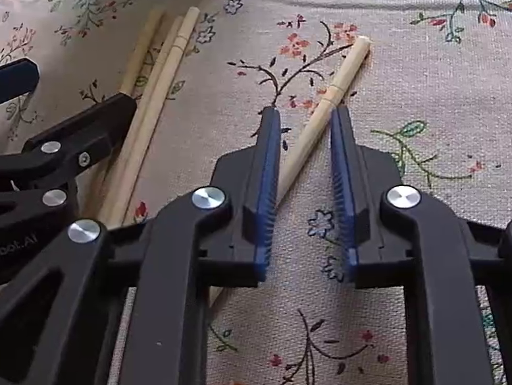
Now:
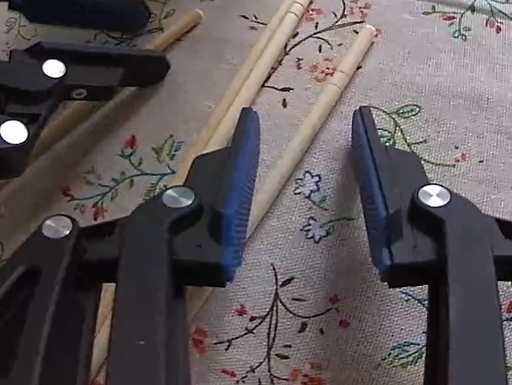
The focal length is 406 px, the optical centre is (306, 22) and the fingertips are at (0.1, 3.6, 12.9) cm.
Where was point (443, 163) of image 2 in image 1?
[458, 176]
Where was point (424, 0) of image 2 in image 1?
[410, 9]
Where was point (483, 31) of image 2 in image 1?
[477, 28]
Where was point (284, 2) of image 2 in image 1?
[268, 41]
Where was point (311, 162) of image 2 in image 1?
[320, 199]
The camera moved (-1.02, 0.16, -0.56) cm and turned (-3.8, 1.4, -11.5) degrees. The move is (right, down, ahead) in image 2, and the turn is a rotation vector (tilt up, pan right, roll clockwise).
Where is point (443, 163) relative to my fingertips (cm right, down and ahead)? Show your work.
In image 1: (458, 176)
Lens distortion: noticeable, but triangulation still works here
With the camera's turn undone = (458, 176) rotated by (3.8, -1.4, 11.5) degrees = (413, 170)
Shift in x = 413 - 443 = -30 px
Pixels from centre = 413 - 306 = 107 px
Depth = (focal length · move right - pixels from centre · move ahead) / shift = (406 · (-1.02) - 107 · (-0.56)) / (-30) = (-414.12 - (-59.92)) / (-30) = -354.2 / (-30) = 11.8 cm
Right of the camera ≈ 4.3 cm
Down from the camera ≈ 4.5 cm
Offset = (right, down, depth) - fingertips = (4.3, 4.5, 11.8) - (0.1, 3.6, 12.9) = (4.2, 0.9, -1.1) cm
Between the fingers? maybe
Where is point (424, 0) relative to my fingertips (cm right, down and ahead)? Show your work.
In image 1: (410, 9)
Lens distortion: small
With the camera's turn undone = (410, 9) rotated by (3.8, -1.4, 11.5) degrees = (403, 2)
Shift in x = 403 - 424 = -21 px
Pixels from centre = 403 - 306 = 97 px
Depth = (focal length · move right - pixels from centre · move ahead) / shift = (406 · (-1.02) - 97 · (-0.56)) / (-21) = (-414.12 - (-54.32)) / (-21) = -359.8 / (-21) = 17.1 cm
Right of the camera = (x - centre x) · depth / focal length = (424 - 306) · 17.1 / 406 = 5.0 cm
Down from the camera = (y - centre y) · depth / focal length = (0 - 22) · 17.1 / 406 = -0.9 cm
Offset = (right, down, depth) - fingertips = (5.0, -0.9, 17.1) - (0.1, 3.6, 12.9) = (4.9, -4.5, 4.2) cm
Between the fingers? no
